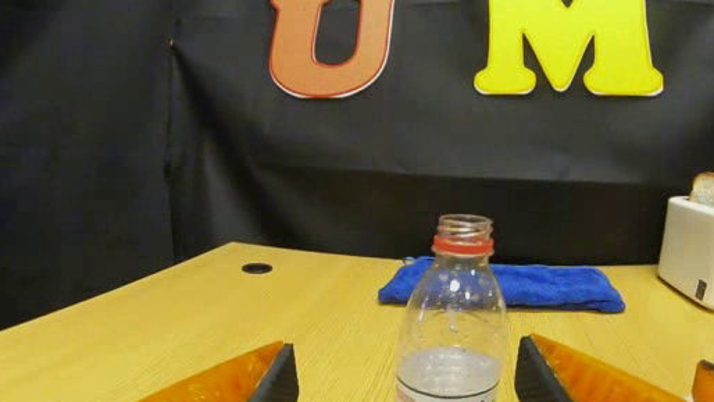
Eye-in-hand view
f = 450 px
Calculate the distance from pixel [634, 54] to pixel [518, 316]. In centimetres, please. 51.9 centimetres
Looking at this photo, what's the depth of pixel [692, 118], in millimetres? 577 millimetres
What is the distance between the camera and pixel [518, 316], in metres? 0.526 metres
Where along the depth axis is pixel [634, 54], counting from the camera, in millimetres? 599 millimetres
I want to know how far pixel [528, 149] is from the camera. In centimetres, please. 67.7 centimetres
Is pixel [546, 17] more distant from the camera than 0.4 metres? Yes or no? yes
